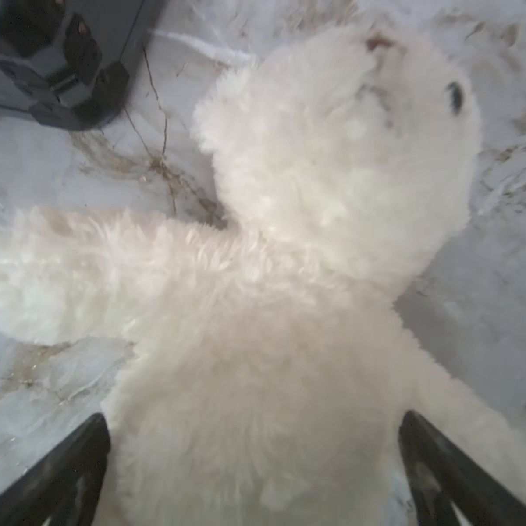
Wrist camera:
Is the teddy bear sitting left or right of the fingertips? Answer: right
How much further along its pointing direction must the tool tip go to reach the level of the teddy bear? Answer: ~1.4 inches
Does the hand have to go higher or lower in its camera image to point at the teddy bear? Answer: up
